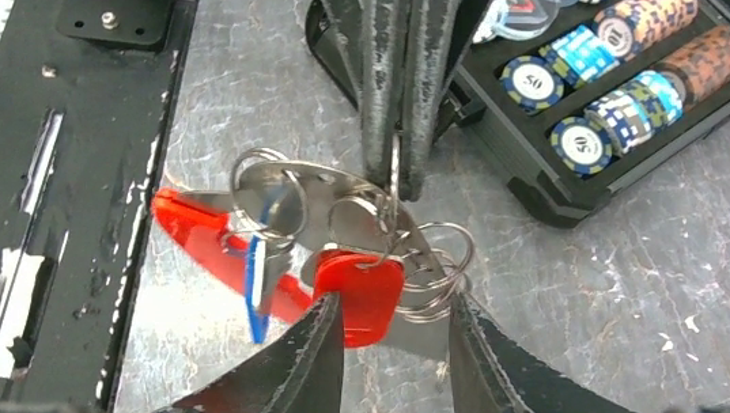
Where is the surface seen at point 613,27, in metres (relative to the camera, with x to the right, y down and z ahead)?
(0.170, -0.122, 0.396)

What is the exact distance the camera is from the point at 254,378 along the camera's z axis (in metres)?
0.089

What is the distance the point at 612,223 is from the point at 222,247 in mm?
314

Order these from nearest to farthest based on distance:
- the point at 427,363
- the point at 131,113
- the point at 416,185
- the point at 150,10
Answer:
the point at 416,185
the point at 427,363
the point at 131,113
the point at 150,10

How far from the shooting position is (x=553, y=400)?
78mm

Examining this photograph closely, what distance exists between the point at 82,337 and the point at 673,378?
0.354 meters

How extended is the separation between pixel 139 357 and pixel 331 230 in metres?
0.241

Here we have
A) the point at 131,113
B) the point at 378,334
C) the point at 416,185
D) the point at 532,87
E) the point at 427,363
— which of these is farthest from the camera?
the point at 131,113

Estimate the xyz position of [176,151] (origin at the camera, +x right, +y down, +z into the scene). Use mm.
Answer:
(-122, -35, 392)

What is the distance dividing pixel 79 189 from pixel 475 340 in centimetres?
33.2

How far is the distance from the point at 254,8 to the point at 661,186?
1.072 feet

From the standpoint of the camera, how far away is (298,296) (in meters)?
0.155

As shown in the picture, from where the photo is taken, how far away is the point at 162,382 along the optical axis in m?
0.327

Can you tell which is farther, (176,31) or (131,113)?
(176,31)

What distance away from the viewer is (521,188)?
1.218 feet

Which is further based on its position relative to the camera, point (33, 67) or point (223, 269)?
point (33, 67)

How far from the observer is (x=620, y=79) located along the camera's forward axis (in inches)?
15.01

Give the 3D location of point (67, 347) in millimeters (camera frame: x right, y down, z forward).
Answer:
(-164, 78, 331)

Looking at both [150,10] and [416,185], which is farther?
[150,10]

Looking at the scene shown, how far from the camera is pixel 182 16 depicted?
0.440m

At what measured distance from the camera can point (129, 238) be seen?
1.189 feet

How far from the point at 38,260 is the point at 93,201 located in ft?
0.149

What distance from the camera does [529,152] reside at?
1.140 feet
